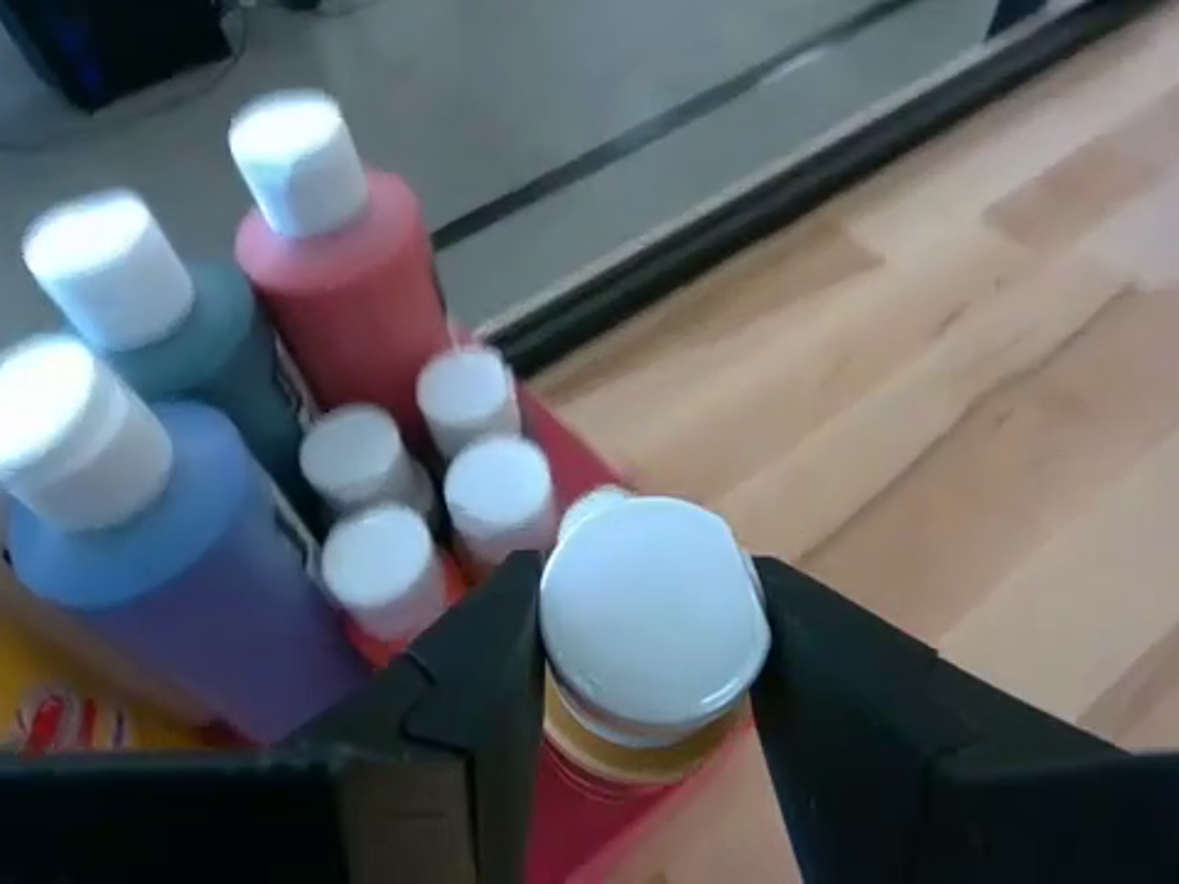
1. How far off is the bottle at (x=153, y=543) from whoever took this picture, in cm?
15.2 cm
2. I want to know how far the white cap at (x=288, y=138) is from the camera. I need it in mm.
184 mm
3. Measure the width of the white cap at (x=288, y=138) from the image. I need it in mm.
26 mm
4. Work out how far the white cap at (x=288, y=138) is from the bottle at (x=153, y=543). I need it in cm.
9.7 cm
